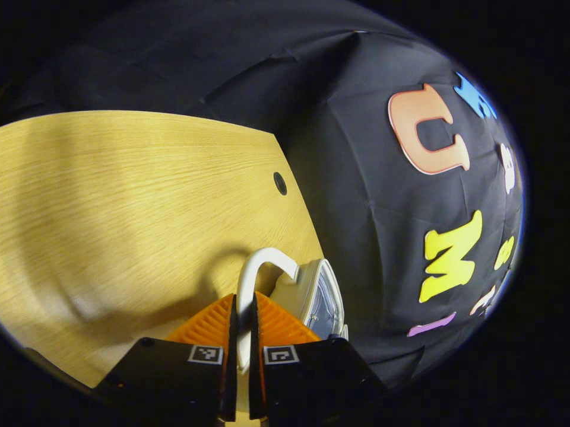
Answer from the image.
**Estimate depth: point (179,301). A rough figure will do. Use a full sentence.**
From the look of it, point (179,301) is 107 millimetres from the camera.

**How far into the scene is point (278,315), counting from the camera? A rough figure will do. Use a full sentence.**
From the look of it, point (278,315) is 97 millimetres from the camera.

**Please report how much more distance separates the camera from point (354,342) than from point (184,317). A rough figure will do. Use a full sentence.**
Measured from the camera, point (354,342) sits behind point (184,317) by 553 millimetres.

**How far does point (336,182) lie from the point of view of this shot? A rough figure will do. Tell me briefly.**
The camera sees point (336,182) at a depth of 461 millimetres.

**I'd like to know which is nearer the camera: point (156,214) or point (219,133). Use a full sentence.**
Of point (156,214) and point (219,133), the shallower in depth is point (156,214).

